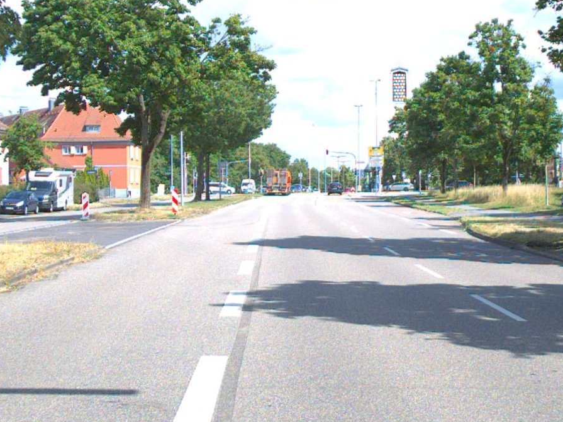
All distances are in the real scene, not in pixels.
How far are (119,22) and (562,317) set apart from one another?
125 feet

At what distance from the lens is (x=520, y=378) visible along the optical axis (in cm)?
868

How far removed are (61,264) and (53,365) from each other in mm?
10442

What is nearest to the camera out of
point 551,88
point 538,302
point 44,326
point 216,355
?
point 216,355

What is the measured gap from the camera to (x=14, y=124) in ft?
253

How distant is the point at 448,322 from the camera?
1229 cm

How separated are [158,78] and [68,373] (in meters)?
38.8

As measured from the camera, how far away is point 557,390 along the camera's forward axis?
8.17 metres

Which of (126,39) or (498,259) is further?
(126,39)

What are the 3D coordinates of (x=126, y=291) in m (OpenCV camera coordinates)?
(-2.39, 1.18, 15.77)

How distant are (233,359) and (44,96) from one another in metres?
44.6

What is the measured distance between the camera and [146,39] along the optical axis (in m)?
47.2

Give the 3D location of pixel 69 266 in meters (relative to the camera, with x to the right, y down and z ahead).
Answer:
(-4.14, 1.04, 19.95)

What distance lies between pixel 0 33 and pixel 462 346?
40.0 ft

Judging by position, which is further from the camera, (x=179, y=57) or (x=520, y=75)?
(x=520, y=75)

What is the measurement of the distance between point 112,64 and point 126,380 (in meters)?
42.0

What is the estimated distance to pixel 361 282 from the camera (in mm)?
17339

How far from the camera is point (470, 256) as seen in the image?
956 inches

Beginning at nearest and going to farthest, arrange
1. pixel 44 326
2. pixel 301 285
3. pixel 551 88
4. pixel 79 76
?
pixel 44 326 → pixel 301 285 → pixel 79 76 → pixel 551 88

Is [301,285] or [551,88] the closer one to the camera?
[301,285]

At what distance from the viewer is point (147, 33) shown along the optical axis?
48.0 m

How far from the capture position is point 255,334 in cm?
1112

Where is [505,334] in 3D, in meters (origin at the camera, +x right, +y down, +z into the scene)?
(2.48, 1.31, 11.27)
